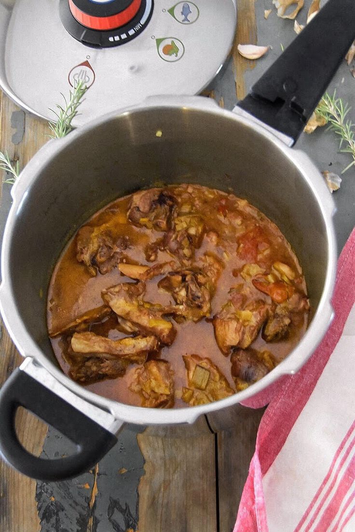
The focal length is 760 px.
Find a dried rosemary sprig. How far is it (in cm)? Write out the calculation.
Location: (67, 112)
Endpoints: (54, 138), (82, 81)
Size in the image = √((82 - 54)² + (138 - 81)²) = 64 px
Actual size ≈ 5.6 cm
Depth = focal length × actual size / size in the image = 760 × 5.6 / 64 = 66.5 cm
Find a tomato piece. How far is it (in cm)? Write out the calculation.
Location: (275, 290)
Endpoints: (252, 282), (292, 295)
Size in the image = √((292 - 252)² + (295 - 282)²) = 42 px
Actual size ≈ 3.6 cm
Depth = focal length × actual size / size in the image = 760 × 3.6 / 42 = 65.1 cm
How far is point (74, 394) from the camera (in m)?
0.519
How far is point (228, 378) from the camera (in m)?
0.621
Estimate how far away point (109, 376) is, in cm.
62.3
